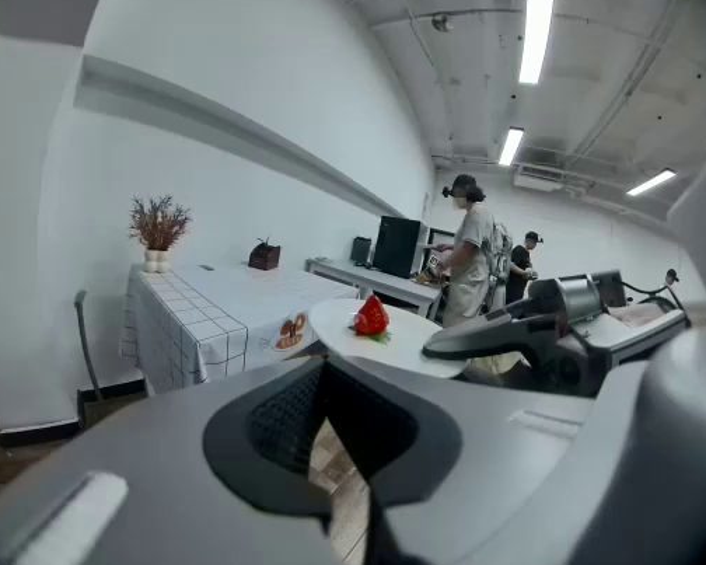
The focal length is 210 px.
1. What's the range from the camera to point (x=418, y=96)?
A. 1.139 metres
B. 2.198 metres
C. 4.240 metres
B.
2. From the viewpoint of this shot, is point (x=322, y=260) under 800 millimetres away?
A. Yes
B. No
B.
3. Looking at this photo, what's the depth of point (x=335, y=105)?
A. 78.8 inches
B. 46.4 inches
B.
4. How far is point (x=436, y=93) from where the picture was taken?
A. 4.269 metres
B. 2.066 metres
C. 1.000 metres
B.
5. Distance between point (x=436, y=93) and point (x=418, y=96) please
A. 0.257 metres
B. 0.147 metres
A.
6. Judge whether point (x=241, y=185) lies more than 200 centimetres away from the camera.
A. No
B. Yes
A.
